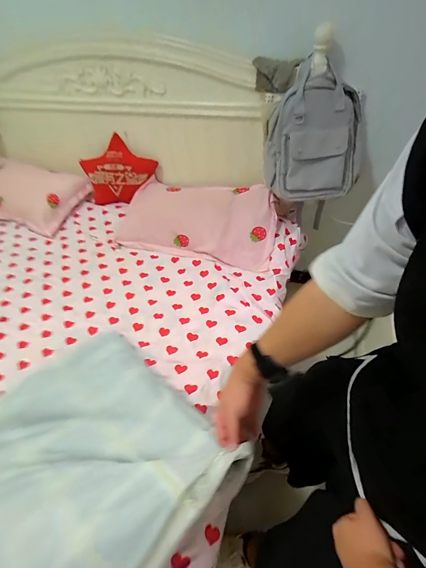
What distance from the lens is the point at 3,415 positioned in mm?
746

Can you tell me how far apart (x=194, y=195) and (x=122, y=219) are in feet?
1.287

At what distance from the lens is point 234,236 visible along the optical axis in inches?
47.30

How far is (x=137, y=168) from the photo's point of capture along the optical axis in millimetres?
1449

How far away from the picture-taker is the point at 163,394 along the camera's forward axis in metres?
0.678

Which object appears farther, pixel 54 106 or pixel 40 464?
pixel 54 106

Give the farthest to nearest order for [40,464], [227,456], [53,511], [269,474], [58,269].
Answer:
[58,269] → [269,474] → [40,464] → [53,511] → [227,456]

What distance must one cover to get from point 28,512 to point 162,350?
18.51 inches

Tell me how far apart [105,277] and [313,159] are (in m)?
0.956

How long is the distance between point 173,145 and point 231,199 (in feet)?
1.440

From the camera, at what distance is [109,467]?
1.900ft

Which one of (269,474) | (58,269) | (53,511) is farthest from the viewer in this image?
(58,269)

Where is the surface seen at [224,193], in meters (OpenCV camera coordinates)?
(0.053, -0.433, 1.337)

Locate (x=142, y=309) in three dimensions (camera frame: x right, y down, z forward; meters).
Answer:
(-0.263, 0.096, 1.033)

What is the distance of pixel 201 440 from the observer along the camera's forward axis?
0.527 m

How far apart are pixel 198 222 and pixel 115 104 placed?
72.1cm

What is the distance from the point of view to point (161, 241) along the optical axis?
126.7 cm

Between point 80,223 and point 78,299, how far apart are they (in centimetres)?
55.7

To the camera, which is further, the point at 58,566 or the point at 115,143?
the point at 115,143

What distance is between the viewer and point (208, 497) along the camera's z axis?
1.437 ft

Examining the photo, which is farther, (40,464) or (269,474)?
(269,474)

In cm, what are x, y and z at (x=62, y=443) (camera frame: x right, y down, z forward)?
(-35.8, 38.1, 66.4)

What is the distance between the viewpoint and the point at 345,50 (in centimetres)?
94.9
